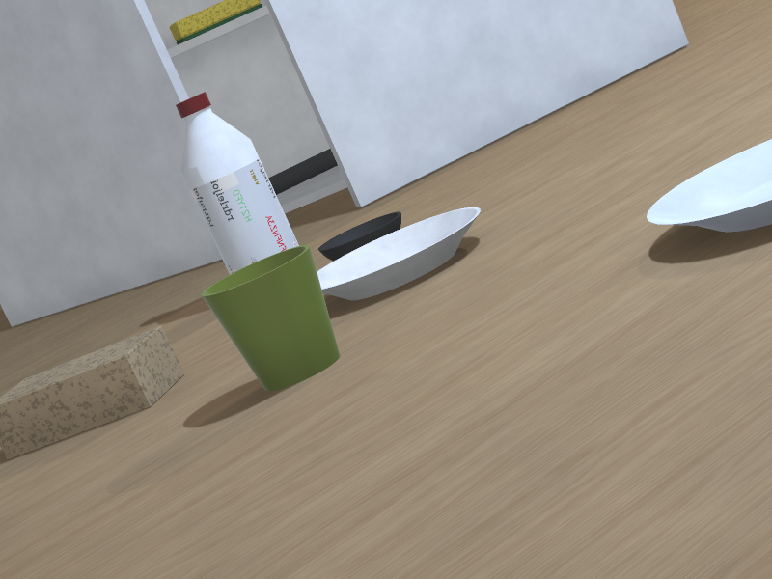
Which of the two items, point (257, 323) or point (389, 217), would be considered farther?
point (389, 217)

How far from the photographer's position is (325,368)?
1113 millimetres

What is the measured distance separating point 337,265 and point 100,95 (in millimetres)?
623

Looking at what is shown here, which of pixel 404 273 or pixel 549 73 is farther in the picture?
pixel 549 73

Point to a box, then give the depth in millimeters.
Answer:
(87, 392), 1254 millimeters

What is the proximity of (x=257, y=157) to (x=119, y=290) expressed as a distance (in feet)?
1.68

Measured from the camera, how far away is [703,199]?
105.9 cm

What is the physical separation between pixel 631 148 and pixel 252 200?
346mm

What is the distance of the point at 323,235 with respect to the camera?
1.74 metres

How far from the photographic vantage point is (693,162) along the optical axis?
125.6 centimetres

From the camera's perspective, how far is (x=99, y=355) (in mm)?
1292

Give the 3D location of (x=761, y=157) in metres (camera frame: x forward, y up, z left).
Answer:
(1.083, 0.084, -0.240)

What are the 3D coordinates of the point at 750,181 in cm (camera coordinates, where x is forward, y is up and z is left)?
(106.8, 6.8, -22.9)

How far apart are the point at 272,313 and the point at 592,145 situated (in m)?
0.55

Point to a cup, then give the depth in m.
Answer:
[277, 317], 1.093 m

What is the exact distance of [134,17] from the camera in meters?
1.82

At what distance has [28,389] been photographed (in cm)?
128.2

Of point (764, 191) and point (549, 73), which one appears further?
point (549, 73)

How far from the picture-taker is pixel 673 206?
3.446 ft
